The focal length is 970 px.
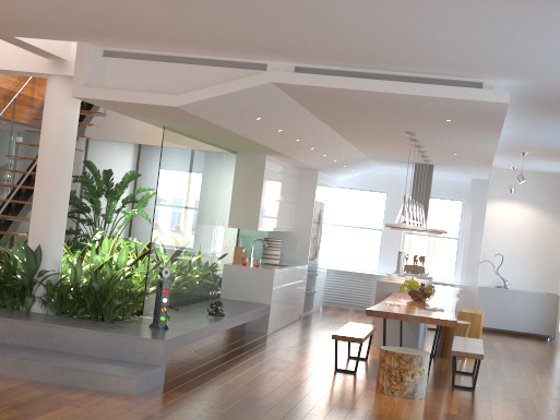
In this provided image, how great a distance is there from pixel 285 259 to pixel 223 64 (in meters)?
7.42

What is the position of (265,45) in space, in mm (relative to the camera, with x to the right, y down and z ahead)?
(-100, -1173, 6888)

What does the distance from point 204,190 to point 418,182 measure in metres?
4.33

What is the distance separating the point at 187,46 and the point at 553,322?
1021 centimetres

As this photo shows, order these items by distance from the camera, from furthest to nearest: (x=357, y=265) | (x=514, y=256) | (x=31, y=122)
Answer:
(x=357, y=265) → (x=514, y=256) → (x=31, y=122)

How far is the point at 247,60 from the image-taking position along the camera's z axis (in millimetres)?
7620

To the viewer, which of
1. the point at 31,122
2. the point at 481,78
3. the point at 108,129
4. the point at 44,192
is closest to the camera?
the point at 481,78

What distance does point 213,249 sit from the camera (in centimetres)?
1192

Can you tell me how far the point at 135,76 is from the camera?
307 inches

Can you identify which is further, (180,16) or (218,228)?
(218,228)

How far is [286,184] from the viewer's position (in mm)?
13901

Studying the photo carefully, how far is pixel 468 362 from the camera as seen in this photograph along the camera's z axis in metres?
11.7

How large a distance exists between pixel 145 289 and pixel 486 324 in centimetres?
808

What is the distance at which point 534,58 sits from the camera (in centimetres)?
620

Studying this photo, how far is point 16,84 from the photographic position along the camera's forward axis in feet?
37.4

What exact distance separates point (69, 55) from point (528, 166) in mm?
8360

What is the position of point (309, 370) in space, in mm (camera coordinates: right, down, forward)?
(297, 1610, 9722)

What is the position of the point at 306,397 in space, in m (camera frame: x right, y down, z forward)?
(0.22, 1.59, 8.23)

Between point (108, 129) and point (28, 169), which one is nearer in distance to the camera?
point (28, 169)

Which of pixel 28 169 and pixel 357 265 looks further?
pixel 357 265

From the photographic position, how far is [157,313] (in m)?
8.78

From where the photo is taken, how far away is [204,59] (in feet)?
25.4

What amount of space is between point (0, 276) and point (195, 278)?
8.82 ft
